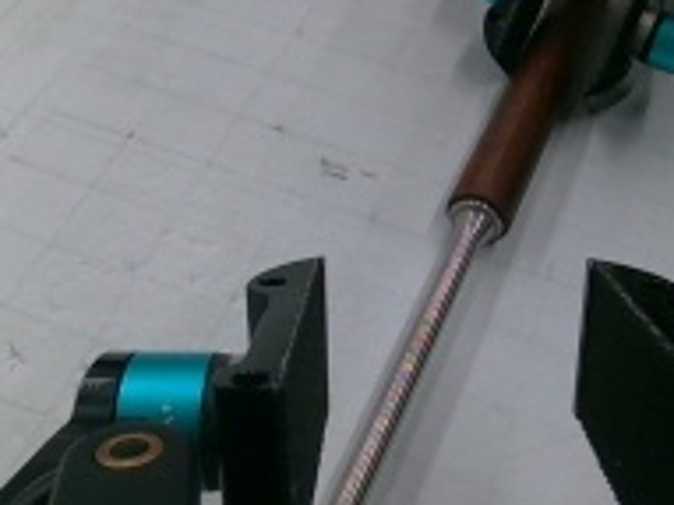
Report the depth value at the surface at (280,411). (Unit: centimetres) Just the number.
8
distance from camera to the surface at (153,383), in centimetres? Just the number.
8
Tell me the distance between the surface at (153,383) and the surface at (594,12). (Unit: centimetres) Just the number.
22
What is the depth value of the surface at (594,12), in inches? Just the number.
10
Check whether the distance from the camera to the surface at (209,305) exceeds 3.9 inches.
Yes
